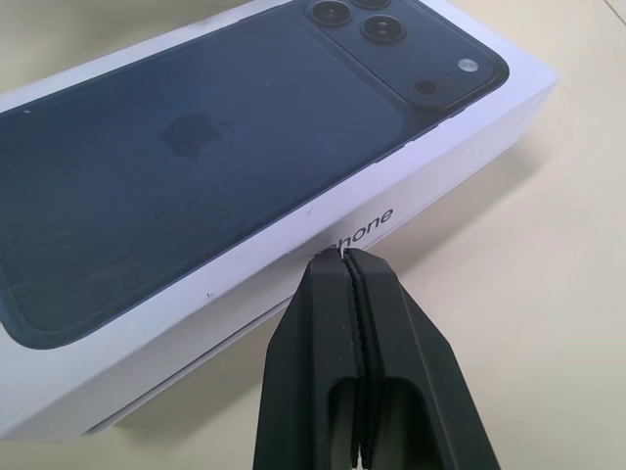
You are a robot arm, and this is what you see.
How far does the white box at (174, 351) lie from the point of view of this shot?
[1] 3.5 inches [2] 5.1 inches
1

Now find how far pixel (104, 316) is from the white box at (174, 351).
[1] 2.9 inches [2] 1.4 inches [3] 0.7 inches
3

Depth to pixel (104, 316), please.
[1] 3.1 inches [2] 2.2 inches [3] 4.5 inches
1

How much distance separates the camera from pixel (228, 401)?
[1] 4.4 inches [2] 2.2 inches [3] 1.1 inches [4] 8.9 inches
1

